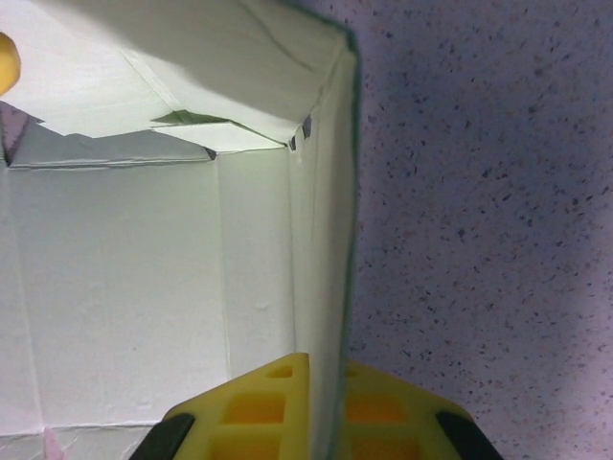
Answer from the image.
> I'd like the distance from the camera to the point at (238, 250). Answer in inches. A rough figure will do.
Approx. 7in.
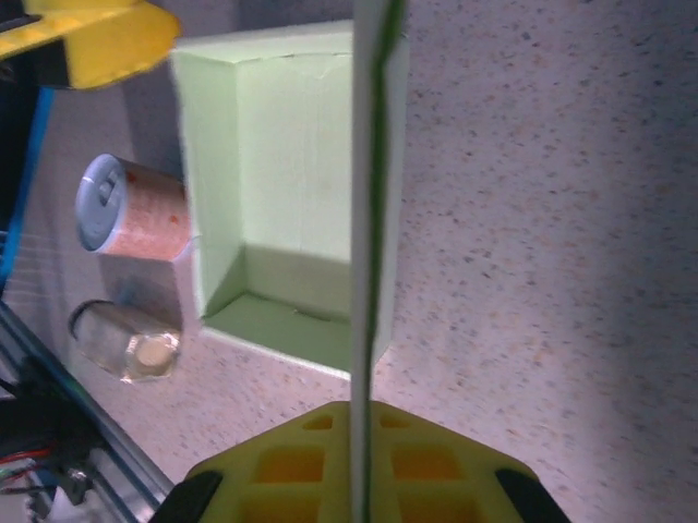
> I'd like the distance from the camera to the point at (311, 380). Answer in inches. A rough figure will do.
Approx. 10in.
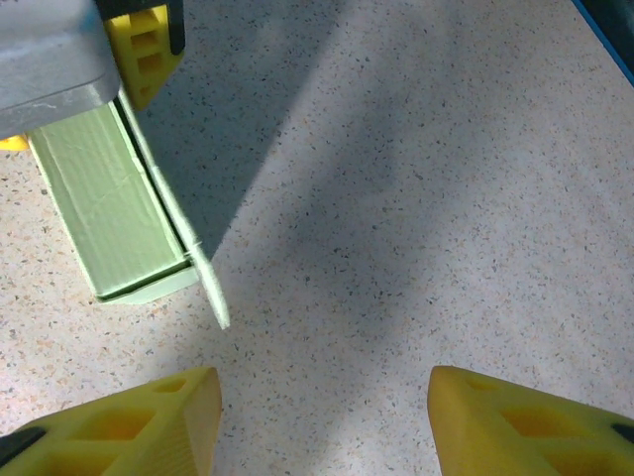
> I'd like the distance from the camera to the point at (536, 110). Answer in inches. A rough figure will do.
Approx. 15in.
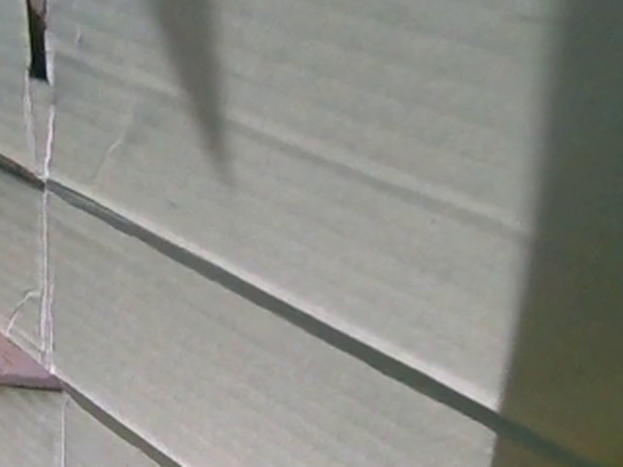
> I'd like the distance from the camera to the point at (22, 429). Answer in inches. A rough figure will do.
Approx. 6in.
